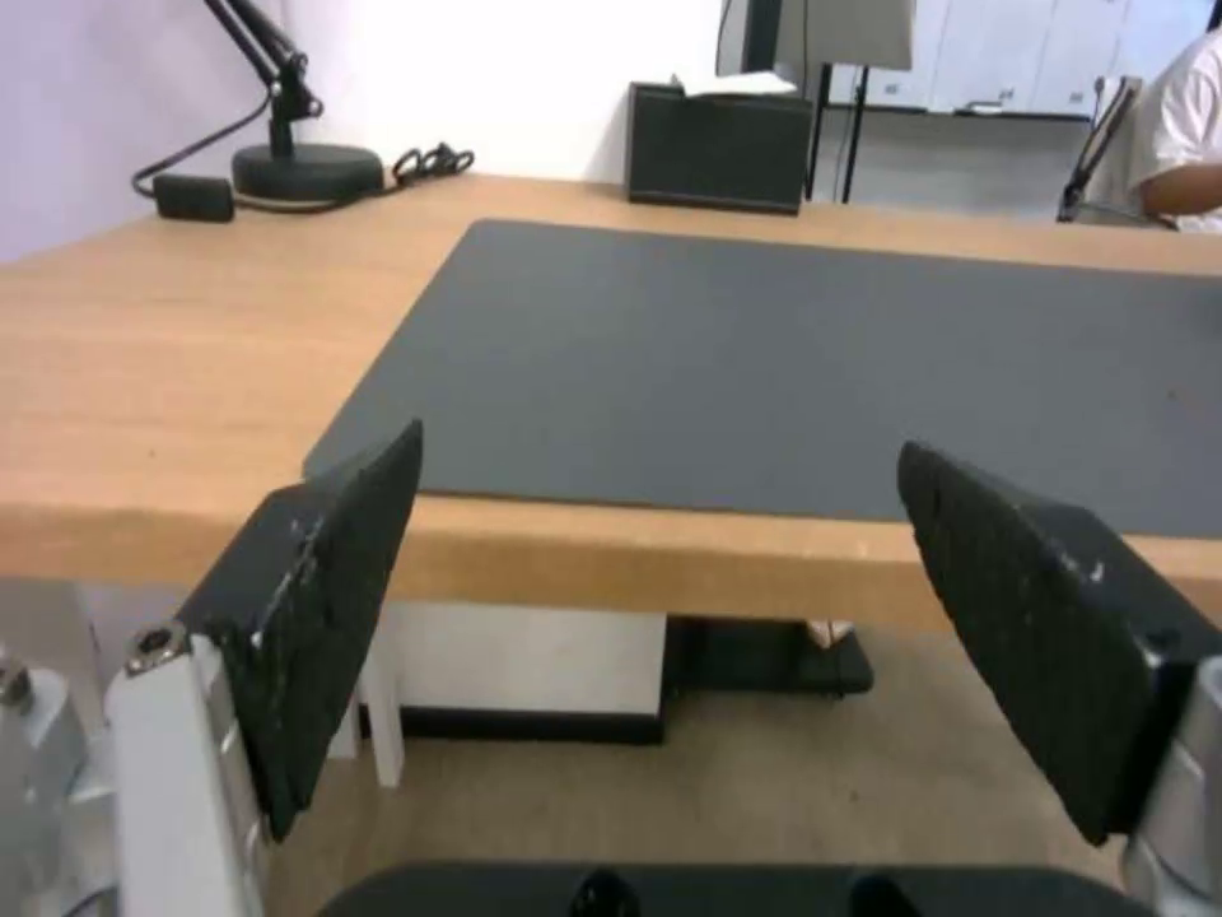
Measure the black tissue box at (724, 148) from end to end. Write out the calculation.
Physical span ≈ 20.5 cm
Opposite edges: (626, 141), (806, 155)
Span in pixels = √((806 − 626)² + (155 − 141)²) = 181 px
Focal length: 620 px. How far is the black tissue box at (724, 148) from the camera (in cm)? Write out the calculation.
Distance from the camera = focal length × physical span ÷ span in pixels = 620 × 20.5 ÷ 181 = 70.2 cm
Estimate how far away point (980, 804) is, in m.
1.09
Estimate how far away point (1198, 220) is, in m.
1.68
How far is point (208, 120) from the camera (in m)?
0.74
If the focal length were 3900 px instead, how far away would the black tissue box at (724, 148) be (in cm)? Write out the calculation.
Distance from the camera = focal length × physical span ÷ span in pixels = 3900 × 20.5 ÷ 181 = 441.7 cm
